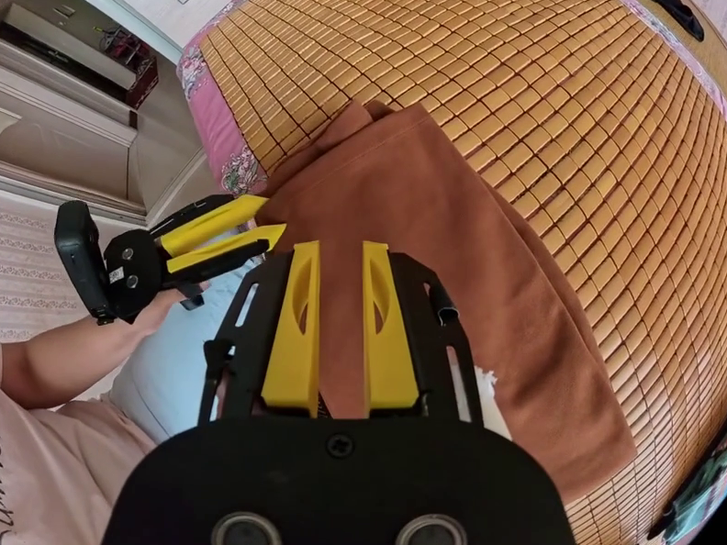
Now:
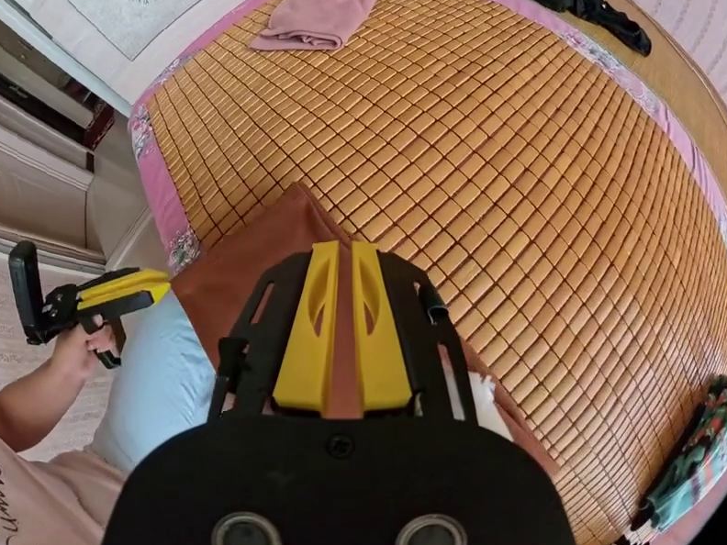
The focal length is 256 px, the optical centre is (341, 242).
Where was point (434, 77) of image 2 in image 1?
[511, 15]
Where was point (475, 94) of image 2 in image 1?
[554, 35]
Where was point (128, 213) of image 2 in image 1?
[172, 166]
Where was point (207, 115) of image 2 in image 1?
[268, 44]
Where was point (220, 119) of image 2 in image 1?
[283, 46]
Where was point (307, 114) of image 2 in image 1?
[380, 37]
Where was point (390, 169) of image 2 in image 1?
[476, 90]
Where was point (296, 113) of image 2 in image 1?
[368, 37]
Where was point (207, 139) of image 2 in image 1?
[269, 65]
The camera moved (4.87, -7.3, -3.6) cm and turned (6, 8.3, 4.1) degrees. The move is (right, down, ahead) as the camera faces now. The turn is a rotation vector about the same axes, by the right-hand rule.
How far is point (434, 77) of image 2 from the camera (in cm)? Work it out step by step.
In image 1: (511, 15)
Lens distortion: too large to triangulate
Depth by eye ≈ 36.5 cm
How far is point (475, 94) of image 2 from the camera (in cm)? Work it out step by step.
In image 1: (554, 35)
Lens distortion: too large to triangulate
Depth by eye ≈ 33.9 cm
